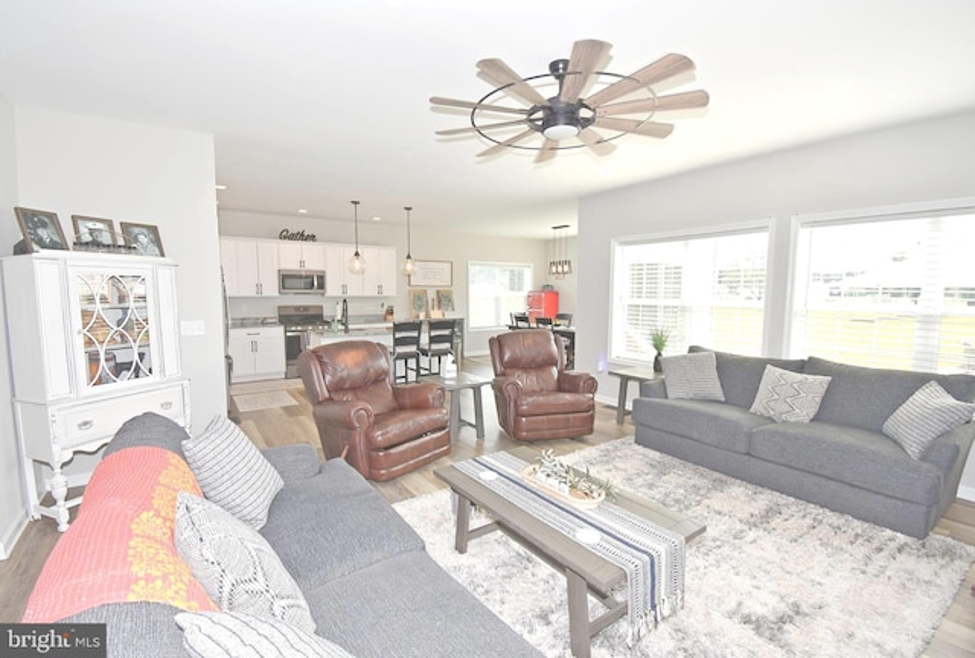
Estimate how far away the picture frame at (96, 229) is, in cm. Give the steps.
Edges: (73, 229), (115, 234)
Actual size: about 29.7 cm
Size in pixels = sqrt((115 - 73)^2 + (234 - 229)^2) = 42 px
Focal length: about 450 px
Depth = focal length * actual size / size in pixels = 450 * 29.7 / 42 = 318.2 cm
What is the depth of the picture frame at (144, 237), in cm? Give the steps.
Edges: (119, 223), (164, 256)
Actual size: about 40.9 cm
Size in pixels = sqrt((164 - 119)^2 + (256 - 223)^2) = 56 px
Depth = focal length * actual size / size in pixels = 450 * 40.9 / 56 = 328.7 cm
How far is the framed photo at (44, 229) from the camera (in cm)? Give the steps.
Edges: (14, 208), (68, 249)
Actual size: about 42.4 cm
Size in pixels = sqrt((68 - 14)^2 + (249 - 208)^2) = 68 px
Depth = focal length * actual size / size in pixels = 450 * 42.4 / 68 = 280.6 cm
